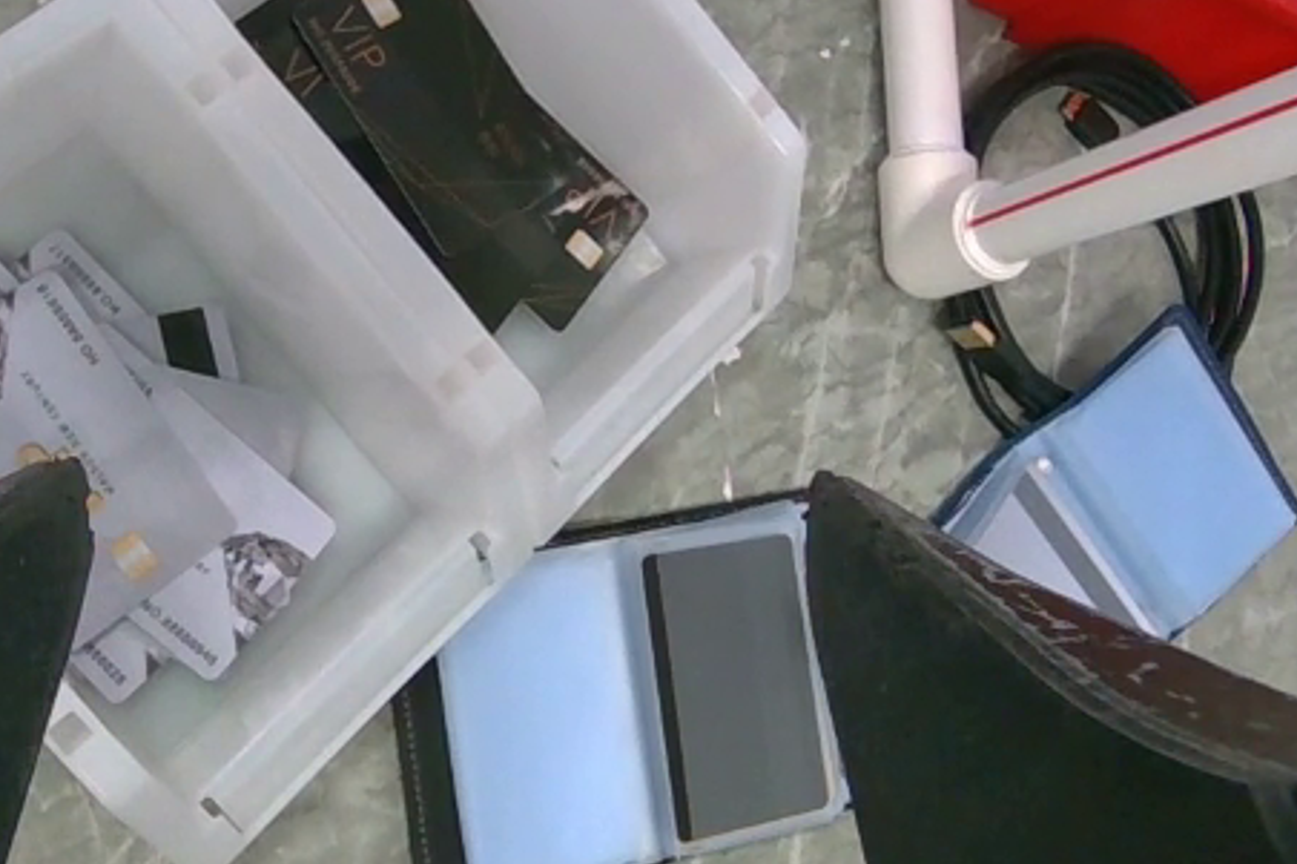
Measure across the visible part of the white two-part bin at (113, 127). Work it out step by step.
Actual size ≈ 17.9 cm
Edge pixels: (52, 2), (530, 553)
Apparent size = √((530 − 52)² + (553 − 2)²) = 729 px
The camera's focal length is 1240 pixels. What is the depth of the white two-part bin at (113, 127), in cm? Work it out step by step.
Distance from the camera = focal length × actual size / apparent size = 1240 × 17.9 / 729 = 30.4 cm
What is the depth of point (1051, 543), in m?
0.436
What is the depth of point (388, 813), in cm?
35.1
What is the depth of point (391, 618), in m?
0.315
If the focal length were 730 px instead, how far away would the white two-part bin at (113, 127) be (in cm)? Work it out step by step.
Distance from the camera = focal length × actual size / apparent size = 730 × 17.9 / 729 = 17.9 cm
